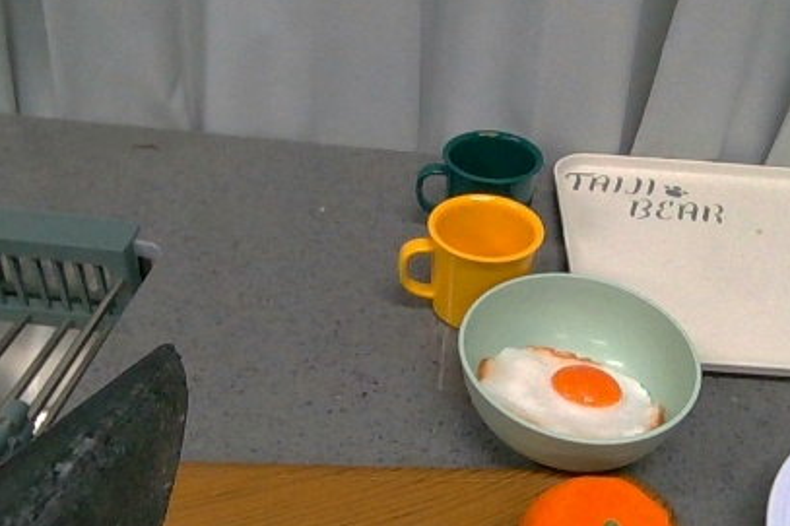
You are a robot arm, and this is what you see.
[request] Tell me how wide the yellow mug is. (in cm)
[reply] 8.8 centimetres.
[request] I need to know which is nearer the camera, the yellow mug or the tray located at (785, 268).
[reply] The yellow mug.
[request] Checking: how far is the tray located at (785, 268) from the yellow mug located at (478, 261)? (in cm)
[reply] 27.7 centimetres.
